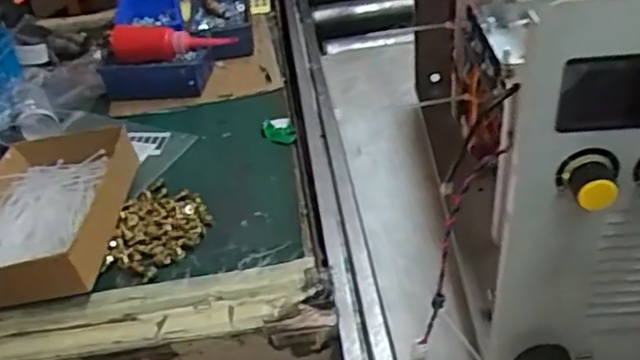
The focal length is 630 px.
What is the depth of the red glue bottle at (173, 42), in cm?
86.4
